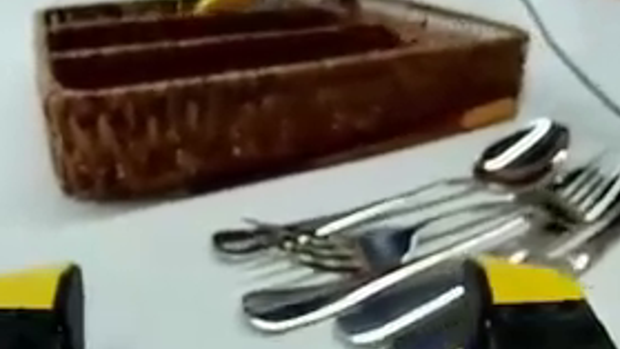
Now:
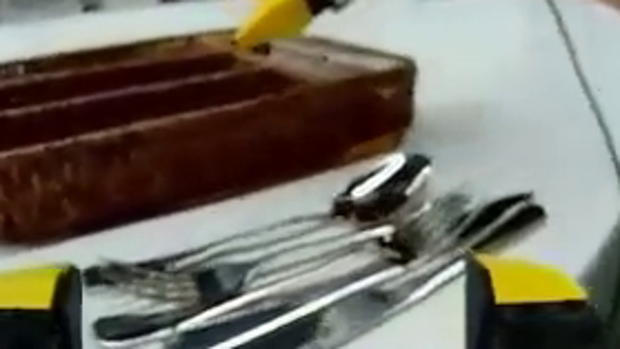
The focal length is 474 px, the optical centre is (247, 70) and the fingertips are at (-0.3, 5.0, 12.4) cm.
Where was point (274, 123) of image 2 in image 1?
[407, 78]
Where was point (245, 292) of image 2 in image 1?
[412, 260]
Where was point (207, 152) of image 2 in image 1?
[340, 105]
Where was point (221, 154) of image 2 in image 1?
[353, 108]
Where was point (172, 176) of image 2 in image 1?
[301, 130]
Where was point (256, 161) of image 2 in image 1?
[387, 119]
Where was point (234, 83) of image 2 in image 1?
[349, 36]
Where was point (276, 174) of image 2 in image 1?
[403, 136]
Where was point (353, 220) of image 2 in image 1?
[501, 187]
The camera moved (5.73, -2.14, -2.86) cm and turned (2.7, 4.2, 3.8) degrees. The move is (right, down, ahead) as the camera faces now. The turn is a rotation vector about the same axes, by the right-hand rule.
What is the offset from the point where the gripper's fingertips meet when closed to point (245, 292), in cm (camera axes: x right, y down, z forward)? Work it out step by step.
Same point in image 1: (412, 260)
Lens distortion: too large to triangulate
Depth ≈ 19.4 cm
Right of the camera ≈ -0.1 cm
Down from the camera ≈ 9.8 cm
Offset = (right, down, depth) − fingertips = (-0.1, 9.8, 19.4) − (-0.3, 5.0, 12.4) = (0.2, 4.8, 7.0) cm
Between the fingers? no
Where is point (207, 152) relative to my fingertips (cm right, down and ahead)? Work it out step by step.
Same point in image 1: (340, 105)
Lens distortion: small
With the camera's turn undone = (340, 105) rotated by (-2.7, -4.2, -3.8) degrees = (308, 122)
Parallax in x = 308 − 207 = 101 px
Pixels from centre = 308 − 247 = 61 px
Depth = (focal length × move right − pixels from centre × move ahead) ÷ parallax = (474 × 5.73 − 61 × (-2.86)) ÷ 101 = (2716.02 − (-174.46)) ÷ 101 = 2890.48 ÷ 101 = 28.6 cm
Right of the camera = (x − centre x) × depth ÷ focal length = (207 − 247) × 28.6 ÷ 474 = -2.4 cm
Down from the camera = (y − centre y) × depth ÷ focal length = (152 − 70) × 28.6 ÷ 474 = 4.9 cm
Offset = (right, down, depth) − fingertips = (-2.4, 4.9, 28.6) − (-0.3, 5.0, 12.4) = (-2.1, -0.1, 16.2) cm
Between the fingers? no
